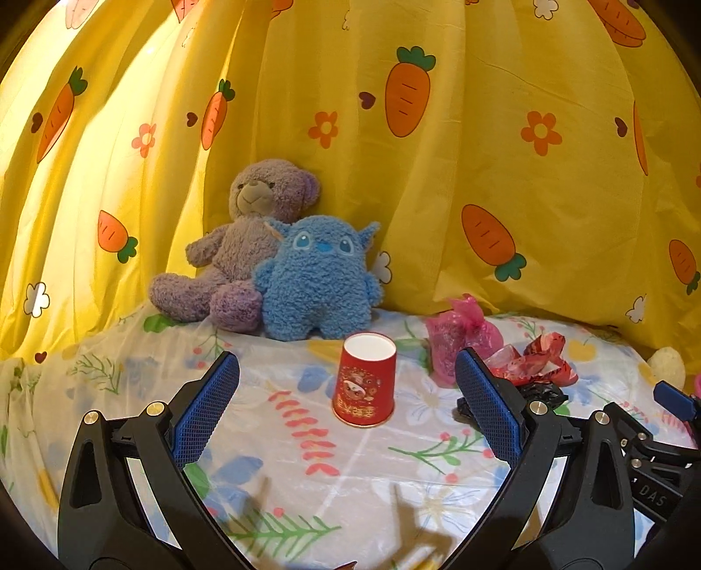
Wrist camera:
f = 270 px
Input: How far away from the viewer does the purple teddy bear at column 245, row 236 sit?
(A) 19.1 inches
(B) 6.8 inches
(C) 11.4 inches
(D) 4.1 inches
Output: (A) 19.1 inches
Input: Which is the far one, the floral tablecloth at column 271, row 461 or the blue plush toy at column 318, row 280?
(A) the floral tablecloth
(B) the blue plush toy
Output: (B) the blue plush toy
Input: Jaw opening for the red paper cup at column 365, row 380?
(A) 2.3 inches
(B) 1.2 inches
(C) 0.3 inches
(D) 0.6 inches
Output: (A) 2.3 inches
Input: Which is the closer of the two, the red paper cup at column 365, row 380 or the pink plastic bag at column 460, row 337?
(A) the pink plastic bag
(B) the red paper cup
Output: (B) the red paper cup
